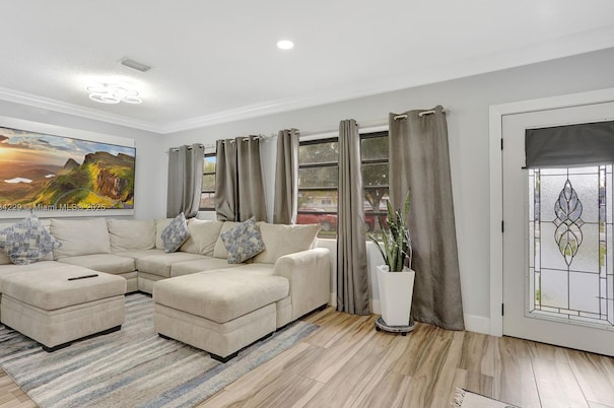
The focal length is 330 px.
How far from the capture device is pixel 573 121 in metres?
2.71

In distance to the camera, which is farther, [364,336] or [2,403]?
[364,336]

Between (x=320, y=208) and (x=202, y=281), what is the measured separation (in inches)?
73.8

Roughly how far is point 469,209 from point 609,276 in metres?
1.09

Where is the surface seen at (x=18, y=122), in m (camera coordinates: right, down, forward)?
(-3.49, -0.99, 3.98)

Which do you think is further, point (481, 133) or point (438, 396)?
point (481, 133)

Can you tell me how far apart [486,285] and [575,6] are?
2.20m

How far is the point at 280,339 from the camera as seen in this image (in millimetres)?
2820

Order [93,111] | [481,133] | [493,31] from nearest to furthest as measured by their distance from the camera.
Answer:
[493,31], [481,133], [93,111]

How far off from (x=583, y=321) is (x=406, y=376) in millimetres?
1570

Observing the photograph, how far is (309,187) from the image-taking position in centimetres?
429

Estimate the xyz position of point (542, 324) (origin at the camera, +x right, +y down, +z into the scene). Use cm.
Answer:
(196, 100, 281)

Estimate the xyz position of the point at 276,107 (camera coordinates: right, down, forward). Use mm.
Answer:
(-395, -1246, 4298)

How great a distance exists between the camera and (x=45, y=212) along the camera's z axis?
14.0 feet

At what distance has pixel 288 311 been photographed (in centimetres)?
308

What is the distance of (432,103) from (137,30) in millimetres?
2679

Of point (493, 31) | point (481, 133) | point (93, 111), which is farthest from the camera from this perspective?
point (93, 111)

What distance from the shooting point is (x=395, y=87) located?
11.5 ft

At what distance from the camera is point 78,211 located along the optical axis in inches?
181

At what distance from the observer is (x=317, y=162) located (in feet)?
13.9

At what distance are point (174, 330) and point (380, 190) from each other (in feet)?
8.13

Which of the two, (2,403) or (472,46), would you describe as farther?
(472,46)

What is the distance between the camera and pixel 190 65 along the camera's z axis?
10.5 ft
